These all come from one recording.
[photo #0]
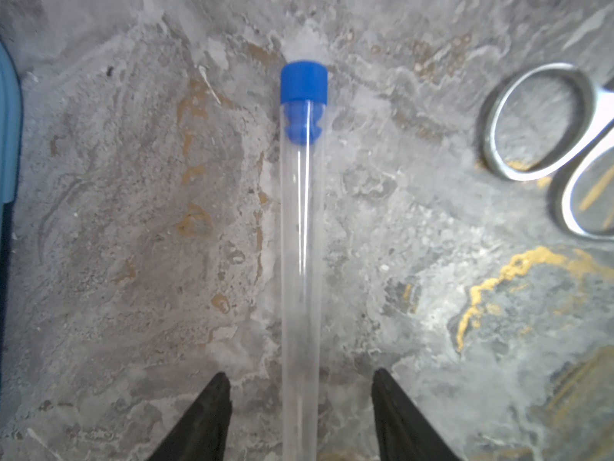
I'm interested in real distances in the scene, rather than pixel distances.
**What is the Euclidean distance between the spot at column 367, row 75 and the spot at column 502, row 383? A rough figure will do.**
111 mm

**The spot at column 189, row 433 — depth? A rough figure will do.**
64 mm

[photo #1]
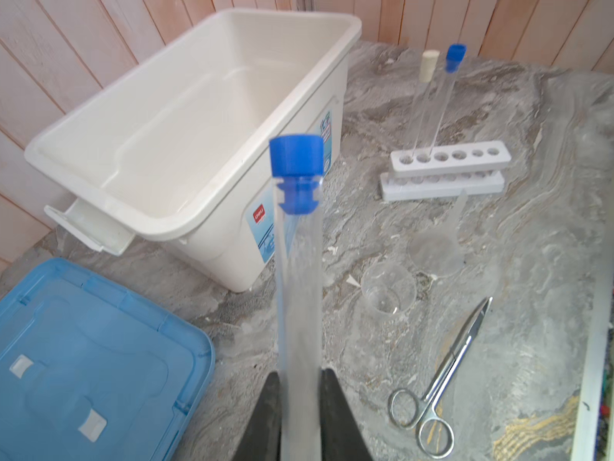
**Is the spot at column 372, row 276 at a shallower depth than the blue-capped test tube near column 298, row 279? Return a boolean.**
False

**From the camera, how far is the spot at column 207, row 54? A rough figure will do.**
383 mm

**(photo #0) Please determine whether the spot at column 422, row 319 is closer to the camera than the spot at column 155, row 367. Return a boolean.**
True

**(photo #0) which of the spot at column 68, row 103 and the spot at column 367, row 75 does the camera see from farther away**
The spot at column 68, row 103

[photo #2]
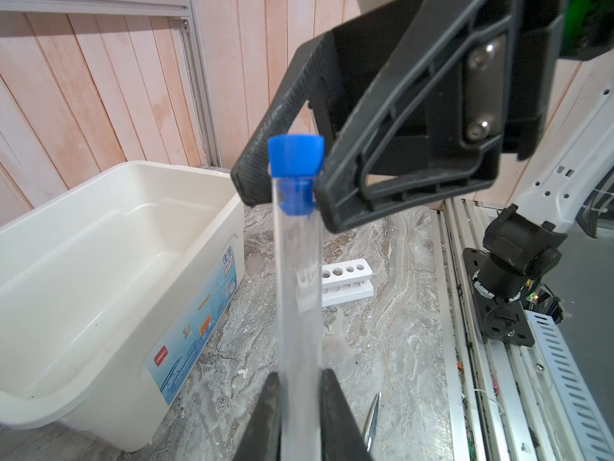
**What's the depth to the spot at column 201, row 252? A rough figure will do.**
274 mm

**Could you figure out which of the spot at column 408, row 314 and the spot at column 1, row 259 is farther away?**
The spot at column 408, row 314

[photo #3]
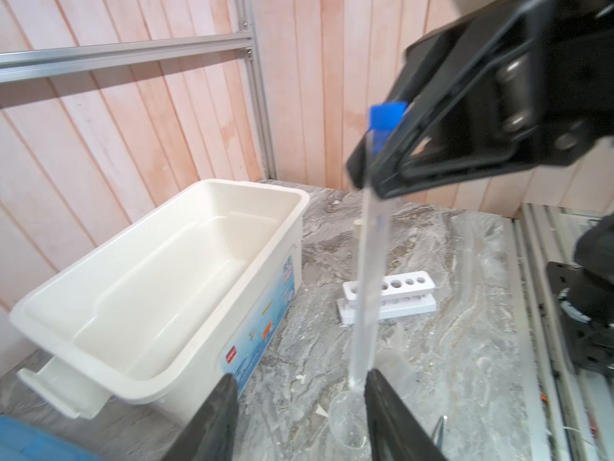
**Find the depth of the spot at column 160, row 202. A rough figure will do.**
598 mm

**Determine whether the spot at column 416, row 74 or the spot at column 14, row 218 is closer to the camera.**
The spot at column 416, row 74

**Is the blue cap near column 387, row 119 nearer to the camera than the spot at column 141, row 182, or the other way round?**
The blue cap near column 387, row 119

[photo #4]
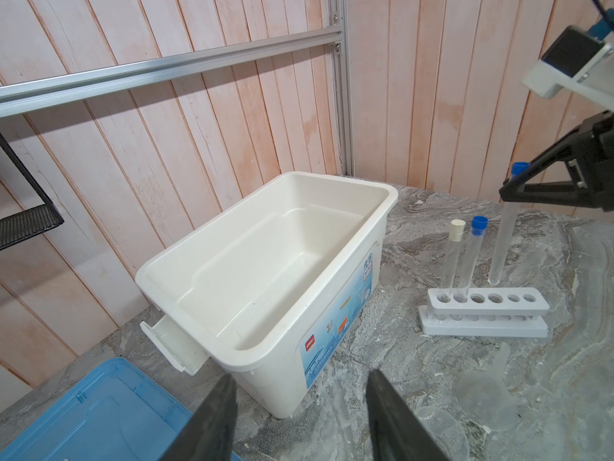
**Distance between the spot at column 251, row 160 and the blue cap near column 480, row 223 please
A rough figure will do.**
506 mm

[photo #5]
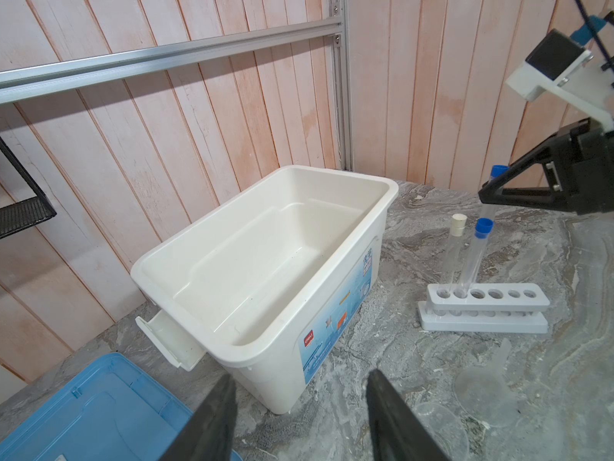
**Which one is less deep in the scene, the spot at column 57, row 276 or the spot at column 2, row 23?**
The spot at column 2, row 23

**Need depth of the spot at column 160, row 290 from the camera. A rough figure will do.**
274 mm

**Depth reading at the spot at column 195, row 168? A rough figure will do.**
544 mm

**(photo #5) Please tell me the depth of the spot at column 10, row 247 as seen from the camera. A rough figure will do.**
364 mm

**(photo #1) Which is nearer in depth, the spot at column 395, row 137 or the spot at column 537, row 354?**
The spot at column 537, row 354

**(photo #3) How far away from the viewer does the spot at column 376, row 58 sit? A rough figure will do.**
644 mm

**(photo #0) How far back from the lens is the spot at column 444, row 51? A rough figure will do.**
84 mm

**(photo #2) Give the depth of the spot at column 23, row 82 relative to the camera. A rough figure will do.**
410 mm

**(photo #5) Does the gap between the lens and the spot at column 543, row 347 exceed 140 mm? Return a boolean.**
True

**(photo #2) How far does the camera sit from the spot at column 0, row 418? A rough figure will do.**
147 mm

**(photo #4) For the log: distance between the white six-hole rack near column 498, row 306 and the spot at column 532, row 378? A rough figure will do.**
84 mm

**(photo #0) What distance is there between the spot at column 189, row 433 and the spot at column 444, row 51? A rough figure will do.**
126 mm

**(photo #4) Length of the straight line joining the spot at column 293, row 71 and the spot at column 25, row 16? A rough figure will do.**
496 mm

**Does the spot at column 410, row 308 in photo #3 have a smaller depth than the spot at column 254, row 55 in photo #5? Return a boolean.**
True

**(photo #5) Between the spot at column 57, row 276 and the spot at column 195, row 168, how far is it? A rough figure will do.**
291 mm

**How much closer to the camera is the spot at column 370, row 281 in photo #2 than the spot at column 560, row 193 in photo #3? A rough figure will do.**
151 mm

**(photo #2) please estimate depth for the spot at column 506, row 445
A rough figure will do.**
298 mm

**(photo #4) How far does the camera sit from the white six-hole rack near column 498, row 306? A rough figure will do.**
350 mm

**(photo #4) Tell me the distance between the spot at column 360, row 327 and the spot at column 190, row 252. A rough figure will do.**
285 mm

